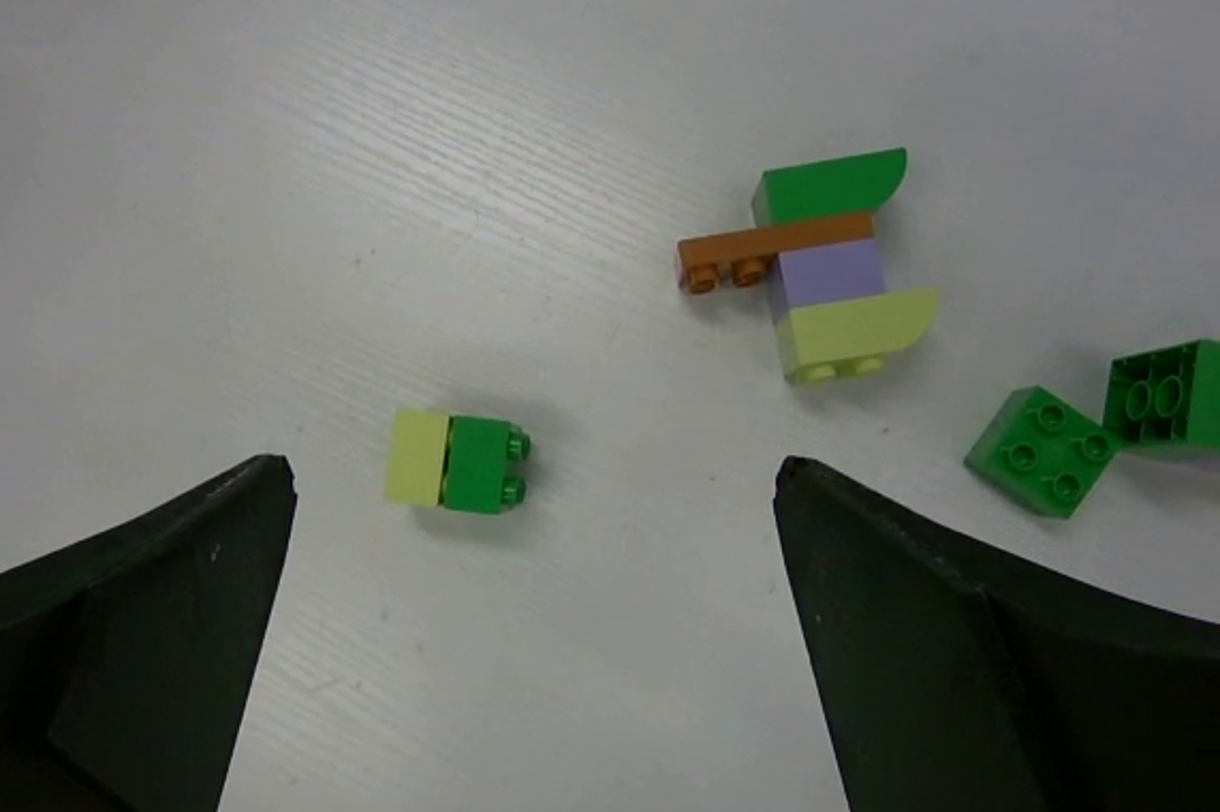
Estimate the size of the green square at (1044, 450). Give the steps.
Physical size: about 3.5 cm
Opposite edges: (1011, 497), (1074, 408)
Size in pixels = sqrt((1074 - 1011)^2 + (497 - 408)^2) = 109 px
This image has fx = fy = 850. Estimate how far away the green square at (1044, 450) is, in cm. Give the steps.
Depth = focal length * physical size / size in pixels = 850 * 3.5 / 109 = 27.3 cm
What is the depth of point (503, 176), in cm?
32.4
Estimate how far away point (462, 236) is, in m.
0.323
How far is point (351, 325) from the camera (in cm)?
32.4
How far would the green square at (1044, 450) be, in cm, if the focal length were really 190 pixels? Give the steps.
Depth = focal length * physical size / size in pixels = 190 * 3.5 / 109 = 6.1 cm
